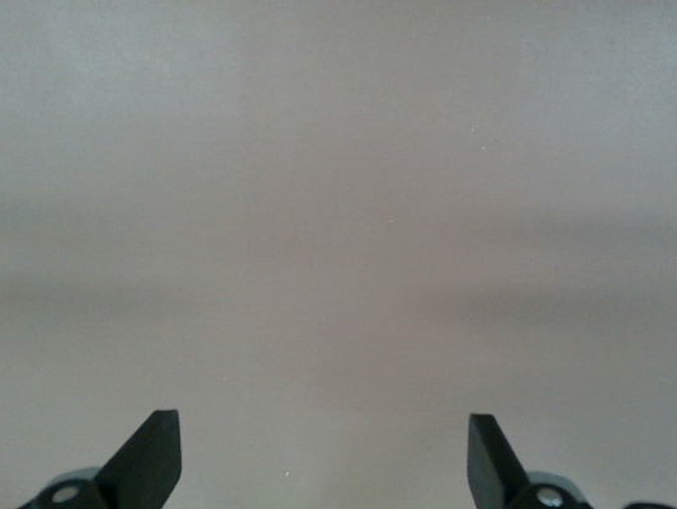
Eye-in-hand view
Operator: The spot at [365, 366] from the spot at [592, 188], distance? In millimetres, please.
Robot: 331 mm
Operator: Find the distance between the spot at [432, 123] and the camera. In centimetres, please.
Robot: 51.9 cm
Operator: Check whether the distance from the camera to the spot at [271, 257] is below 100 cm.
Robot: Yes
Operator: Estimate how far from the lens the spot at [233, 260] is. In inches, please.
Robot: 22.5 in
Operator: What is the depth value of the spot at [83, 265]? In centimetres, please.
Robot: 58.2 cm
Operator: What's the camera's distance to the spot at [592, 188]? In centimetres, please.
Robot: 52.6 cm
